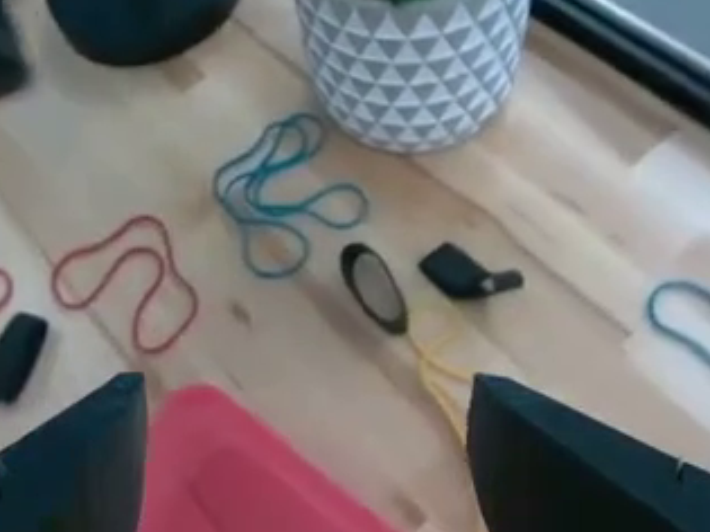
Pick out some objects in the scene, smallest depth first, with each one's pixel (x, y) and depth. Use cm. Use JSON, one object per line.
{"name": "yellow string", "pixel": [431, 368], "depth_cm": 39.8}
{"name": "blue string loop", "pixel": [294, 140], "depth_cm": 48.3}

